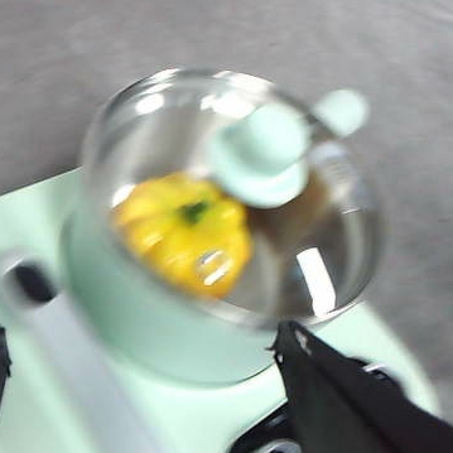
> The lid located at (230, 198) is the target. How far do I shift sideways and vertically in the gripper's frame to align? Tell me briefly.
Shift 4.2 cm to the right and 2.7 cm down.
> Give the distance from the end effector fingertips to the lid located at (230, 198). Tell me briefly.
Close to 17.2 cm.
